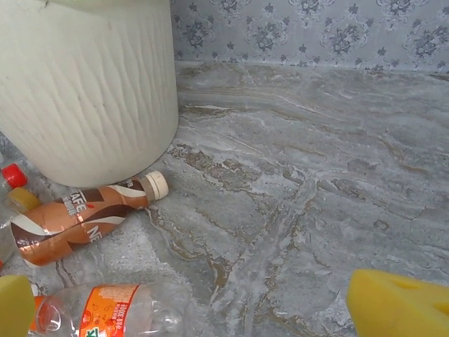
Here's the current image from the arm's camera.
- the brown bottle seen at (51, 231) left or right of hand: left
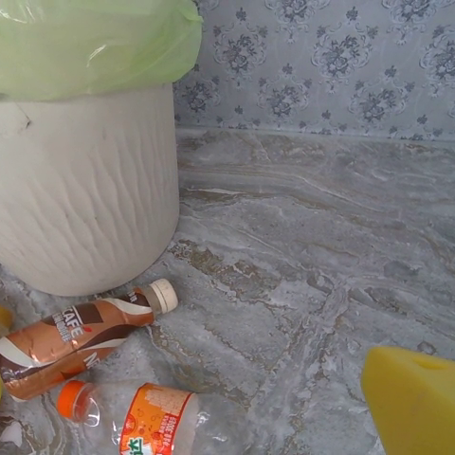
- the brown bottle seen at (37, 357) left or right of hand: left
